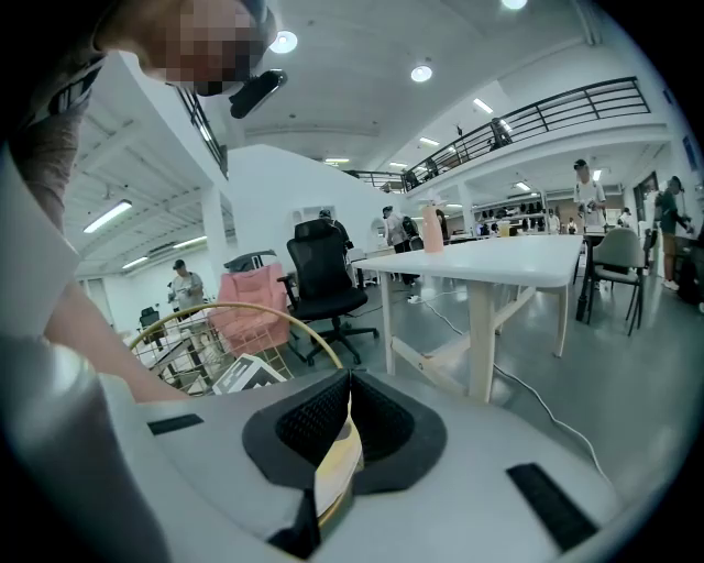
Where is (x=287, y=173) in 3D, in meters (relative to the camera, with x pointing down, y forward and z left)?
(-2.282, 2.894, 1.342)

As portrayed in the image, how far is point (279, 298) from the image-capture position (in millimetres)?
1279

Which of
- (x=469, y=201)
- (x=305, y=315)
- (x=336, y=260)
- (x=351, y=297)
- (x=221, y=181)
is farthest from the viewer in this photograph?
(x=469, y=201)

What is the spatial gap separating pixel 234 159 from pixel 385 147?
5885mm

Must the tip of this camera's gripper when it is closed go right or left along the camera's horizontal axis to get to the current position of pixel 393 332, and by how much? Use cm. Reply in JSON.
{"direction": "right", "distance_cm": 15.7}

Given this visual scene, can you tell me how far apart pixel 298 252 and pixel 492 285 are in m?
1.435

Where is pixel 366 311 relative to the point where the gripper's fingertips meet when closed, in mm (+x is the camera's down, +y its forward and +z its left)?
(306, 2018, -186)

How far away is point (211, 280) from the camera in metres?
3.784

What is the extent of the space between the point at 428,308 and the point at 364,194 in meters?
3.076

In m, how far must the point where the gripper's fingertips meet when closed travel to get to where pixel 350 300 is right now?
1.015

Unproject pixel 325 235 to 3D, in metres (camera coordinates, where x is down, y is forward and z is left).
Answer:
(-0.451, 1.495, 0.261)

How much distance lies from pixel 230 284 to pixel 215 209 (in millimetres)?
1504

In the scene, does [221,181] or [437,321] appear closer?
[437,321]

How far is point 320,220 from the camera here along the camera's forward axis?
1.468 metres

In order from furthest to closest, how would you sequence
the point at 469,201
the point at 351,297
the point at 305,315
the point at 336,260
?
the point at 469,201 > the point at 336,260 > the point at 351,297 > the point at 305,315

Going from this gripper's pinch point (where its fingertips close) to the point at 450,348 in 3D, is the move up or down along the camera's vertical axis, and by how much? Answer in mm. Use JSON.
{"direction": "down", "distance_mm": 151}

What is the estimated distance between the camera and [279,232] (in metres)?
2.949

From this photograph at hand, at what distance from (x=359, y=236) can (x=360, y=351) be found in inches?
111.59

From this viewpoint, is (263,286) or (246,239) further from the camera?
(246,239)

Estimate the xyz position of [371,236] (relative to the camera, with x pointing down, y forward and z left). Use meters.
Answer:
(-1.104, 3.765, -0.425)

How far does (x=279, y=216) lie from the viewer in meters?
2.921

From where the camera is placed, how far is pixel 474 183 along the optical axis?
3.806 metres

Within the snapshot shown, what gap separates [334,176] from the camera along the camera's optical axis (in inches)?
129.98

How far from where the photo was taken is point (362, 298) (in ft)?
3.670

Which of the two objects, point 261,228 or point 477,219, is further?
point 477,219

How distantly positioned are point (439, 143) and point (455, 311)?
7712mm

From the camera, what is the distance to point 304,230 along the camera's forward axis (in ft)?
4.690
